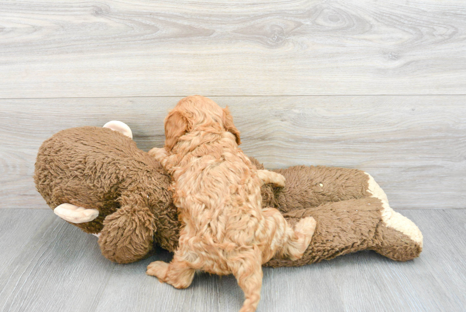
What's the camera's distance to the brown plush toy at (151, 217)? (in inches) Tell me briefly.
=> Looks like 24.5 in.
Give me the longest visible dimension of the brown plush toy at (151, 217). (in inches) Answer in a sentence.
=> It measures roughly 21.7 in.
